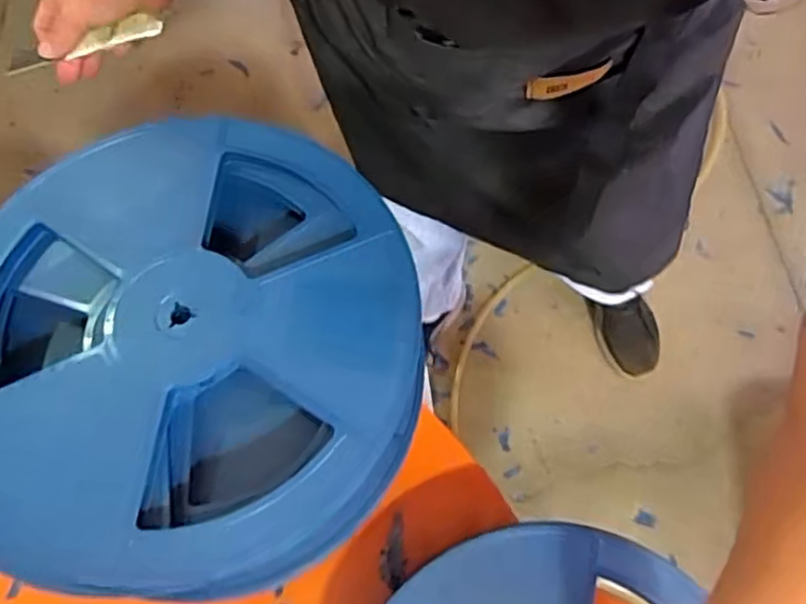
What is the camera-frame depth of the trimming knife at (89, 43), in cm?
54.4
